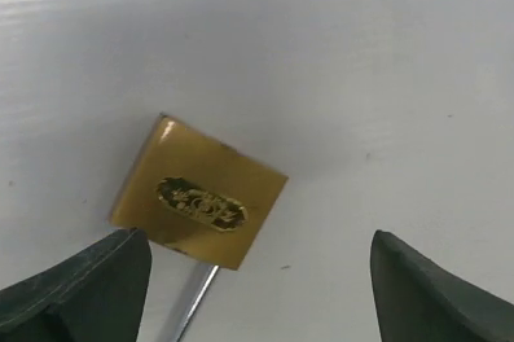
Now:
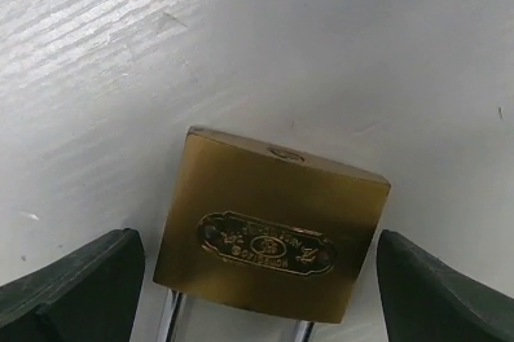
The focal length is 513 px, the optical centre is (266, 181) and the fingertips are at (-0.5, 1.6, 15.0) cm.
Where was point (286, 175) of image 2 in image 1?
[225, 158]
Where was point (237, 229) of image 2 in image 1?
[184, 191]
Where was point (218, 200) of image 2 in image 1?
[178, 165]
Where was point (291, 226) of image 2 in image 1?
[222, 194]
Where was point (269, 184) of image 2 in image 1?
[215, 162]
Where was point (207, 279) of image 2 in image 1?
[156, 224]
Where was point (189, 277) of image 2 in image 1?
[143, 222]
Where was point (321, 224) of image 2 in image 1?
[241, 196]
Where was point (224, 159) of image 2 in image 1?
[187, 139]
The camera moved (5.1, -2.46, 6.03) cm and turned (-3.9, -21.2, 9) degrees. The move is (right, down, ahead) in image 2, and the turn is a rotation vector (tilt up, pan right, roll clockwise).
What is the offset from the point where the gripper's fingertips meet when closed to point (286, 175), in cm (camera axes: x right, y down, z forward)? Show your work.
Match in image 1: (225, 158)
Lens distortion: small
Without the rotation = (225, 158) rotated by (3.9, 21.2, -9) degrees = (413, 113)
Shift in x = 413 - 286 = 127 px
Pixels from centre = 413 - 266 = 147 px
Depth = (focal length * move right - pixels from centre * move ahead) / shift = (513 * 5.1 - 147 * 6.03) / 127 = (2616.3 - 886.41) / 127 = 1729.89 / 127 = 13.6 cm
Right of the camera = (x - centre x) * depth / focal length = (286 - 266) * 13.6 / 513 = 0.5 cm
Down from the camera = (y - centre y) * depth / focal length = (175 - 181) * 13.6 / 513 = -0.2 cm
Offset = (right, down, depth) - fingertips = (0.5, -0.2, 13.6) - (-0.5, 1.6, 15.0) = (1.0, -1.8, -1.4) cm
Between the fingers? no
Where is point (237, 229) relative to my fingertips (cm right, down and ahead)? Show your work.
Match in image 1: (184, 191)
Lens distortion: small
Without the rotation = (184, 191) rotated by (3.9, 21.2, -9) degrees = (375, 153)
Shift in x = 375 - 237 = 138 px
Pixels from centre = 375 - 266 = 109 px
Depth = (focal length * move right - pixels from centre * move ahead) / shift = (513 * 5.1 - 109 * 6.03) / 138 = (2616.3 - 657.27) / 138 = 1959.03 / 138 = 14.2 cm
Right of the camera = (x - centre x) * depth / focal length = (237 - 266) * 14.2 / 513 = -0.8 cm
Down from the camera = (y - centre y) * depth / focal length = (229 - 181) * 14.2 / 513 = 1.3 cm
Offset = (right, down, depth) - fingertips = (-0.8, 1.3, 14.2) - (-0.5, 1.6, 15.0) = (-0.3, -0.3, -0.8) cm
Between the fingers? yes
